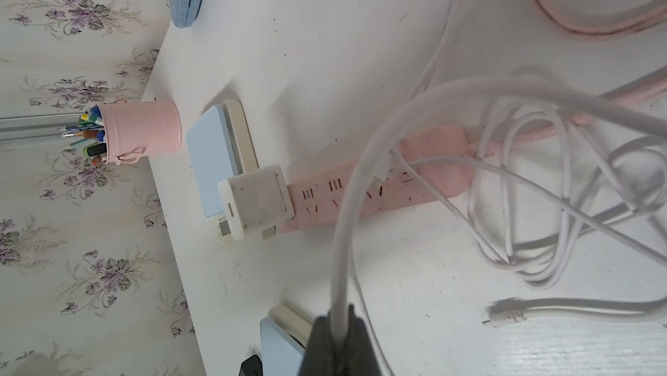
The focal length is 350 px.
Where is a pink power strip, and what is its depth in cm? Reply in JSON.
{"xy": [315, 194], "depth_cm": 32.6}
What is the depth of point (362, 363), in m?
0.07
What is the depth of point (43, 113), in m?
0.74
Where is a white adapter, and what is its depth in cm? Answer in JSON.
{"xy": [252, 192], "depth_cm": 33.0}
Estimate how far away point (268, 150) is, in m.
0.43
